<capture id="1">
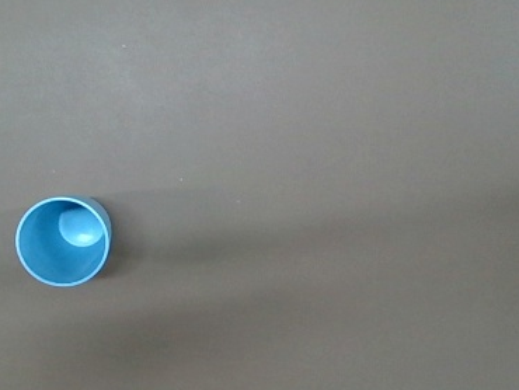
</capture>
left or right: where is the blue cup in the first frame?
left
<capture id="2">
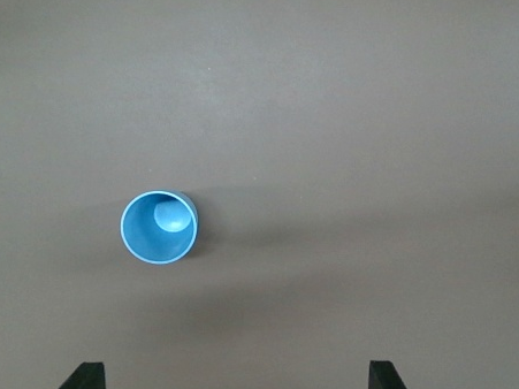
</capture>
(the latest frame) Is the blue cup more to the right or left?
left
